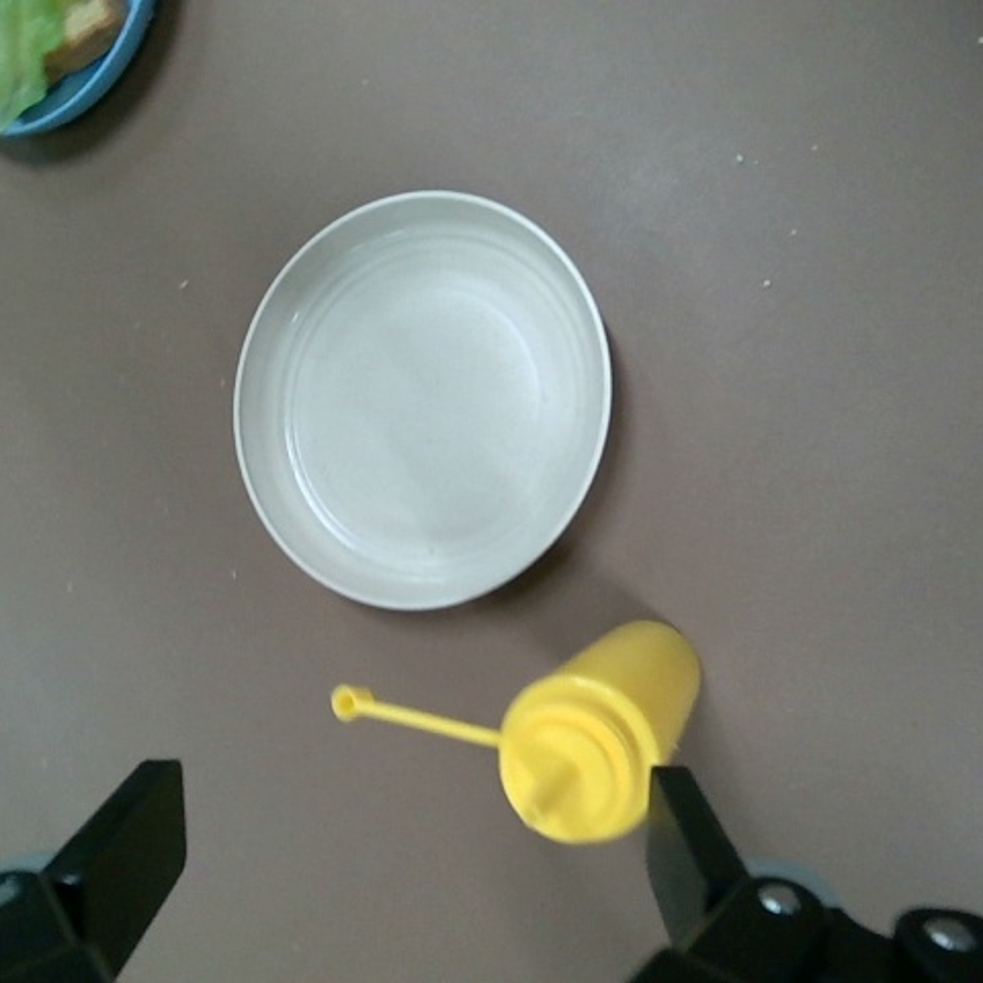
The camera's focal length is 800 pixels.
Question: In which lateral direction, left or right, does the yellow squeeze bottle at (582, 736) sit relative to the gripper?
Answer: For the yellow squeeze bottle at (582, 736), it's right.

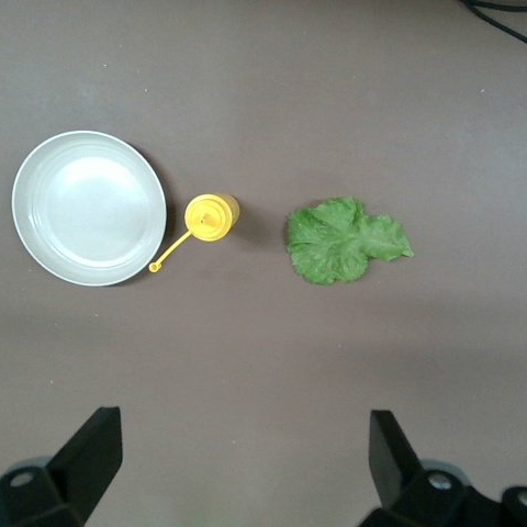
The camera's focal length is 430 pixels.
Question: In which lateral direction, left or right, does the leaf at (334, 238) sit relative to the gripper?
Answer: For the leaf at (334, 238), it's right.

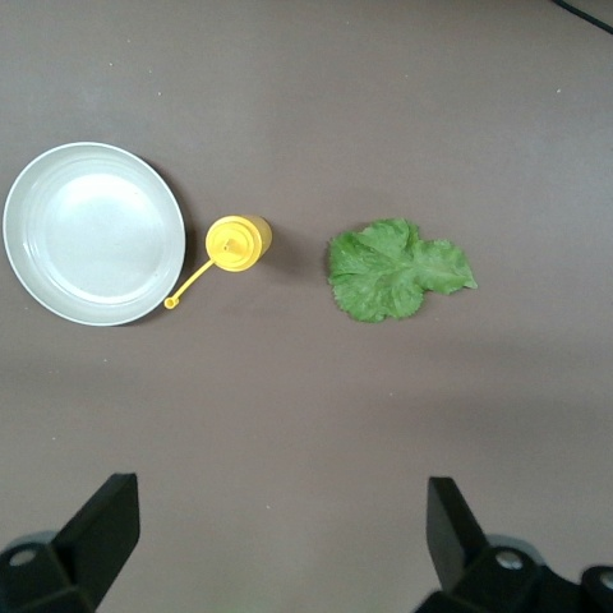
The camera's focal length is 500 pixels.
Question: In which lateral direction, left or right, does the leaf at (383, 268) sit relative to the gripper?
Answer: For the leaf at (383, 268), it's right.

